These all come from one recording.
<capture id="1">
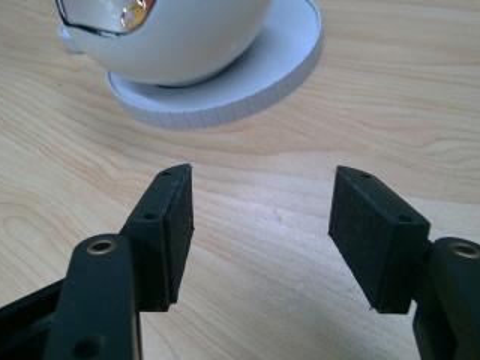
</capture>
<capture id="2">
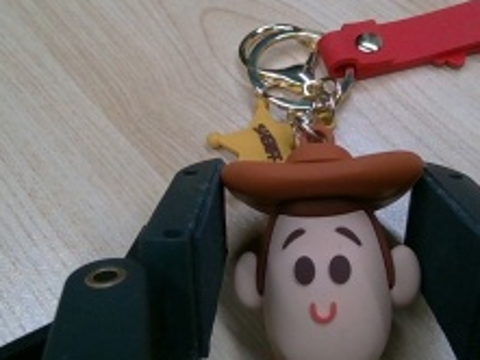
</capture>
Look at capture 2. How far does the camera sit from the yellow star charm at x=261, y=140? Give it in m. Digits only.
0.125
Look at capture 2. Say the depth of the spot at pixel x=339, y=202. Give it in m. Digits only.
0.080
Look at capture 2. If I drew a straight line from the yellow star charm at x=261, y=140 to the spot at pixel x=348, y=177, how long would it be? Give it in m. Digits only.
0.050
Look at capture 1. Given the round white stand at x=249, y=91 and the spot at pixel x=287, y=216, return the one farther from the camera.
round white stand at x=249, y=91
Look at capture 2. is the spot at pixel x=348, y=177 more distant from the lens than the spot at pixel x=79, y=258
no
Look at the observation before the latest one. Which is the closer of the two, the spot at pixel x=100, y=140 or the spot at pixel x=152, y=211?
spot at pixel x=152, y=211
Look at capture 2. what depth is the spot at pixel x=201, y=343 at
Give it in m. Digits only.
0.076
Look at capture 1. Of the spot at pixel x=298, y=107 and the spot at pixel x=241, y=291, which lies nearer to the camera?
spot at pixel x=241, y=291
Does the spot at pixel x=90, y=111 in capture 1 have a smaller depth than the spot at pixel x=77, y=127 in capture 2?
no
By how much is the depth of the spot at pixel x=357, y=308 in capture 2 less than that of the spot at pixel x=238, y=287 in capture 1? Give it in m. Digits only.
0.075
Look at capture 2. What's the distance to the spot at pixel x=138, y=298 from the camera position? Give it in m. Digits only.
0.063
